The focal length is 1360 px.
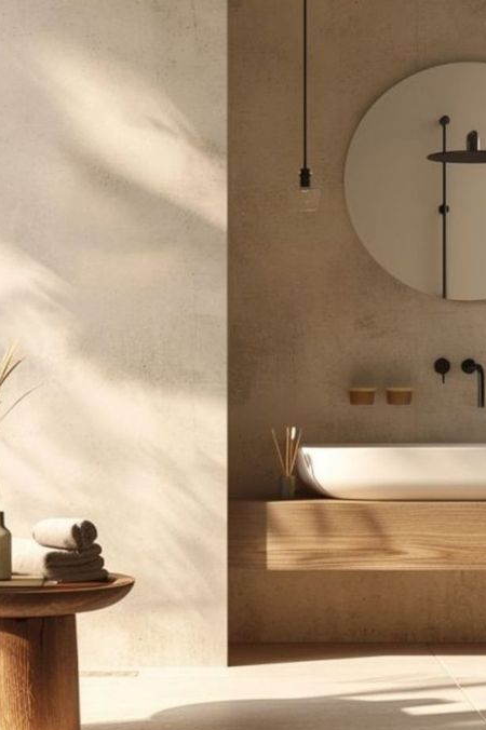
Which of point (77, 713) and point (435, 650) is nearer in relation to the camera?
point (77, 713)

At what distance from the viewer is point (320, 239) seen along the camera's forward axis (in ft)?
16.9

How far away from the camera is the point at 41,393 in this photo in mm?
4426

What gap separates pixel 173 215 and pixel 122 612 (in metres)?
1.31

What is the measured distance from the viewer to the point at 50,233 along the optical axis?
4.45 meters

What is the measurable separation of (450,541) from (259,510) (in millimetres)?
627

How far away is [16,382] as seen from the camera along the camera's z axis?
14.5 ft

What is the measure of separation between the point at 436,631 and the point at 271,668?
85 cm

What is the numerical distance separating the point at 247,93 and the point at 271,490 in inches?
59.1

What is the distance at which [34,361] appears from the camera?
443cm

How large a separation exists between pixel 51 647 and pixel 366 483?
1.36m

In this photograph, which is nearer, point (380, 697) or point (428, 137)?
point (380, 697)

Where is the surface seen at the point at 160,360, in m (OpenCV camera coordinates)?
(-0.27, -0.02, 4.43)

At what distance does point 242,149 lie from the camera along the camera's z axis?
204 inches

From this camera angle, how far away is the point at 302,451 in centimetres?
448

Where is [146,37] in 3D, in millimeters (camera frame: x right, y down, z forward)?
(-316, -1070, 4479)

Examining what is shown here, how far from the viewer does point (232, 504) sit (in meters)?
4.47

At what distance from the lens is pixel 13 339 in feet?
14.5

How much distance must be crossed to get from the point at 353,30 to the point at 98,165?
130 cm

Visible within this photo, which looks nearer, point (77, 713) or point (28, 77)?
point (77, 713)

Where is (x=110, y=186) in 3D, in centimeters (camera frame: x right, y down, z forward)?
(-43, -58, 446)
